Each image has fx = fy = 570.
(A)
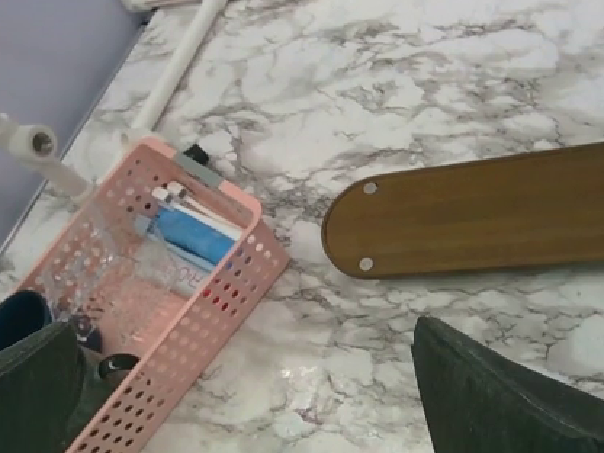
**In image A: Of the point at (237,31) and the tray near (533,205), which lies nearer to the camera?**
The tray near (533,205)

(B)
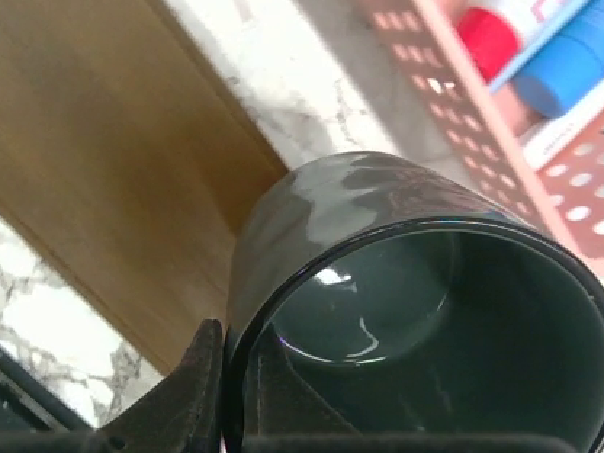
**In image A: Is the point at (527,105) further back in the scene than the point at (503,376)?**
Yes

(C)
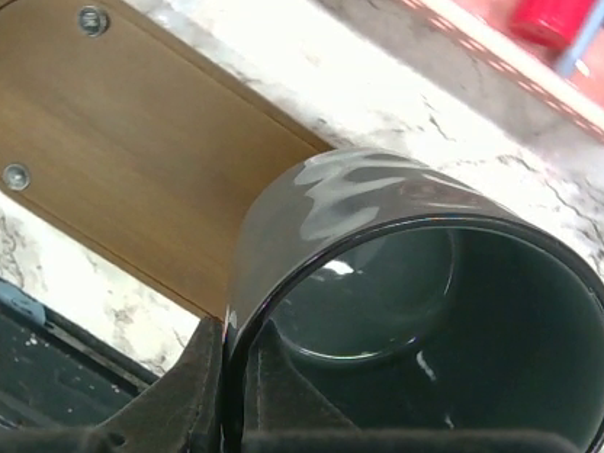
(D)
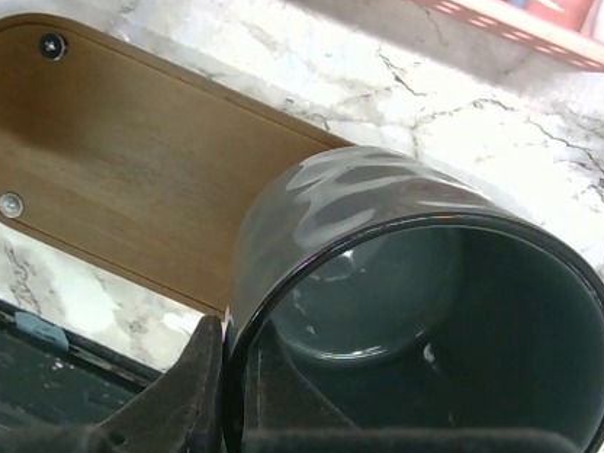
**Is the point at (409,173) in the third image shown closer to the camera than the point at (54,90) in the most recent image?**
Yes

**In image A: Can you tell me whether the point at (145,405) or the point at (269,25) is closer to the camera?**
The point at (145,405)

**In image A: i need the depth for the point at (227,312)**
~50.5 cm

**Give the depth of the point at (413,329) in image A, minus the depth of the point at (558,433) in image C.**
32.6 cm

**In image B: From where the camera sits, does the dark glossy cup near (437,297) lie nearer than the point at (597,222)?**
Yes

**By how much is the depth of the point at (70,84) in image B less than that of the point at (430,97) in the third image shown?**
6.1 cm

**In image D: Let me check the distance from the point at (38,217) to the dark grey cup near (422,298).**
~18.1 cm

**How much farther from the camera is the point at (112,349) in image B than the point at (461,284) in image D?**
7.5 cm

